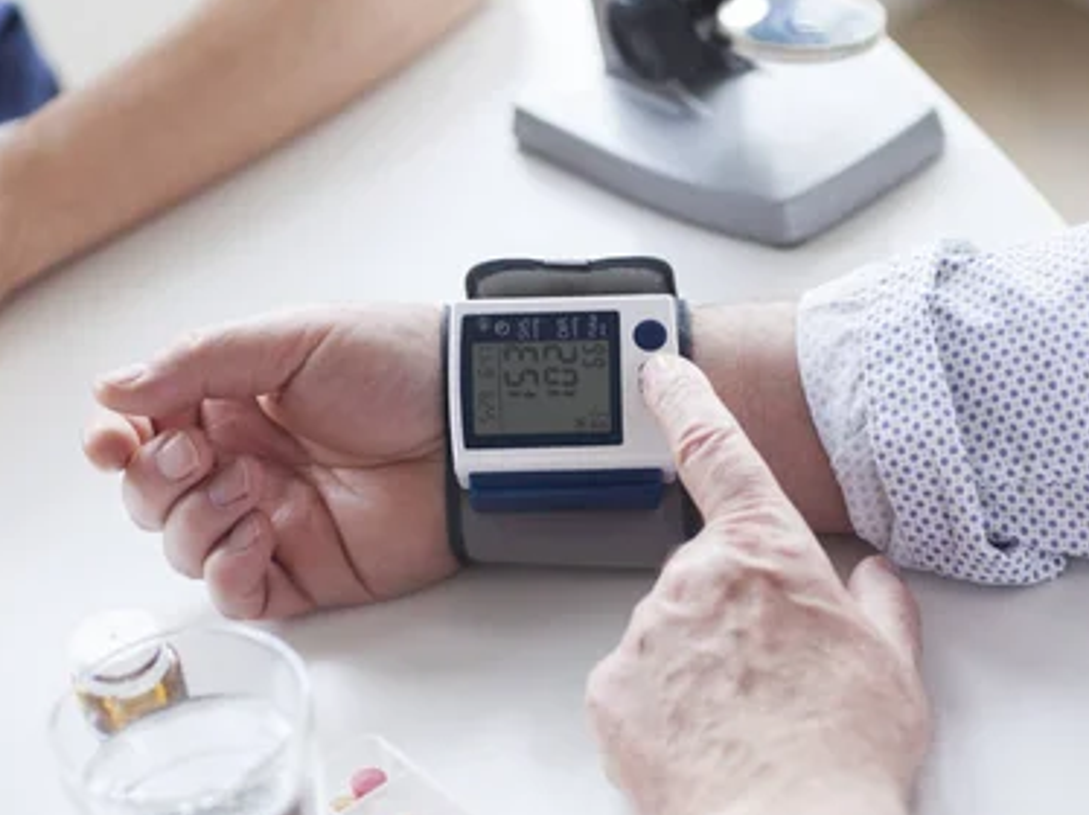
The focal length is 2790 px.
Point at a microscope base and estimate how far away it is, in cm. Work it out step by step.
Location: (743, 141)
Edge pixels: (519, 144), (941, 141)
Size in the image = sqrt((941 - 519)^2 + (144 - 141)^2) = 422 px
Real size: about 15.4 cm
Distance from the camera = focal length * real size / size in the image = 2790 * 15.4 / 422 = 101.8 cm
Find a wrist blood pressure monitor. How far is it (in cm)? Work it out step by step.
Location: (560, 414)
Edge pixels: (560, 563), (563, 263)
Size in the image = sqrt((563 - 560)^2 + (563 - 263)^2) = 300 px
Real size: about 9.1 cm
Distance from the camera = focal length * real size / size in the image = 2790 * 9.1 / 300 = 84.6 cm
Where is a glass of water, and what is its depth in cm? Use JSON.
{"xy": [205, 804], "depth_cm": 71.2}
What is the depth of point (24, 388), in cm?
96.6
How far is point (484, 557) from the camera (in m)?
0.854
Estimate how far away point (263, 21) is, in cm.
108.3
